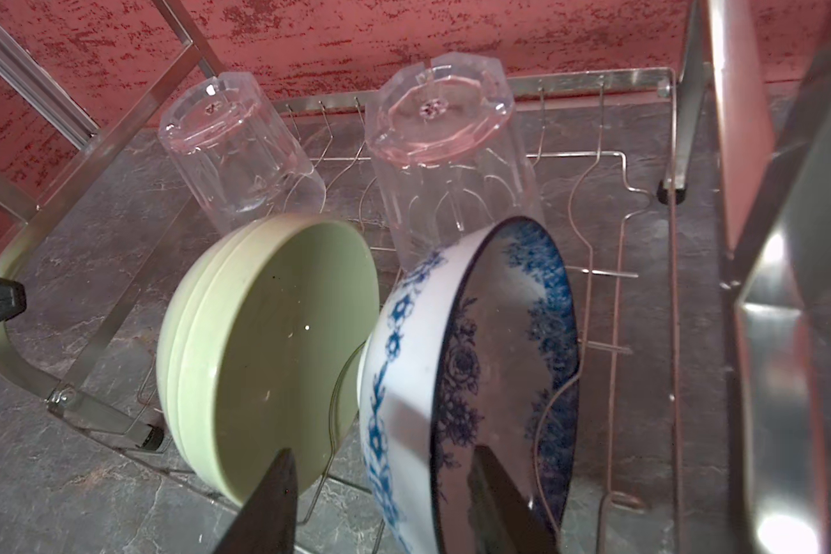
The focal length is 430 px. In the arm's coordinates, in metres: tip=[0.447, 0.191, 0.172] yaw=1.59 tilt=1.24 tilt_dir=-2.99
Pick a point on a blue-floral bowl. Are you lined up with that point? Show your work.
Blue-floral bowl: at (408, 387)
Going straight down, the gripper lands at: (401, 498)
Offset right in the image ≈ 0.007 m
Offset up in the image ≈ 0.021 m
Image right, in the arm's axes = (cos(yaw), sin(yaw)) = (cos(1.59), sin(1.59)) = (-0.019, 1.000)
Image up, in the arm's axes = (-sin(yaw), cos(yaw)) = (-1.000, -0.019)
Move = offset right * image right + offset up * image up = 0.007 * (-0.019, 1.000) + 0.021 * (-1.000, -0.019) = (-0.021, 0.007) m
New position = tip + move = (0.447, 0.191) + (-0.021, 0.007) = (0.426, 0.198) m
Length of the move = sqrt((-0.021)^2 + 0.007^2) = 0.022 m
Lined up (within 0.02 m)? 0.022 >= 0.02, so no
